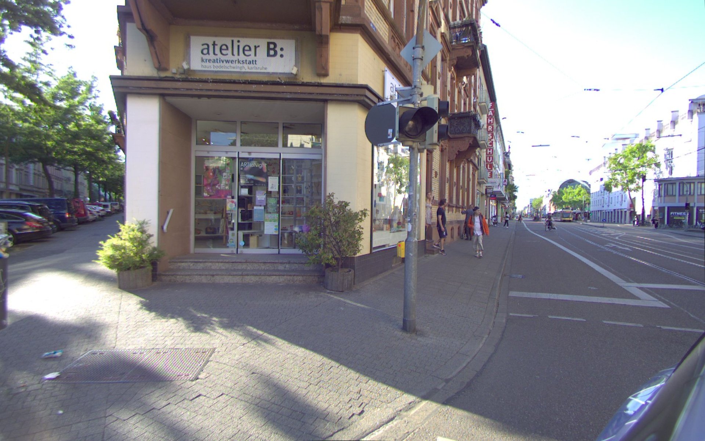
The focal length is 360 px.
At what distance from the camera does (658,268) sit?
10.2 metres

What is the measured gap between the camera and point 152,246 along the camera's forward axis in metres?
6.33

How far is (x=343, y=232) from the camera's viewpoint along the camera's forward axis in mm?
6131

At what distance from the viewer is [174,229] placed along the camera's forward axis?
6948 mm

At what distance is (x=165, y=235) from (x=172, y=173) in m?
1.14

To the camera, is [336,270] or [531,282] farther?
[531,282]

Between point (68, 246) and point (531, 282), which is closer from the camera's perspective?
point (531, 282)

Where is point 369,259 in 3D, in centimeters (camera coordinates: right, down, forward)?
(43, 82, 718)

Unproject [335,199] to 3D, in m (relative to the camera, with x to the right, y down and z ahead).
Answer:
(-0.22, -0.30, 6.62)

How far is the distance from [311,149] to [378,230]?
2225mm

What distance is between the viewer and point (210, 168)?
7796mm

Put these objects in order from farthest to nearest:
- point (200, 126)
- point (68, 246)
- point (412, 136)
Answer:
1. point (68, 246)
2. point (200, 126)
3. point (412, 136)

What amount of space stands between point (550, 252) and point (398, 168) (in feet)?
26.1

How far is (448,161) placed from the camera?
16.0 m

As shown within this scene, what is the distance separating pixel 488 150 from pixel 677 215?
3581 cm

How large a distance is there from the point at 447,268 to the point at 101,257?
712 cm

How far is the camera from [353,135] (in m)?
6.63

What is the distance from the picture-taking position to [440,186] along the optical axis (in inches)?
571

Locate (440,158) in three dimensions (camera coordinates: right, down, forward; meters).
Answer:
(3.67, -2.19, 14.44)

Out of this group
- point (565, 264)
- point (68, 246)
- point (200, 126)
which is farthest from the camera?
point (68, 246)

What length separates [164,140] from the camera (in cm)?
649

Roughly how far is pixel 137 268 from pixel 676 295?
9.78m

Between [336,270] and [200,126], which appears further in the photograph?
[200,126]
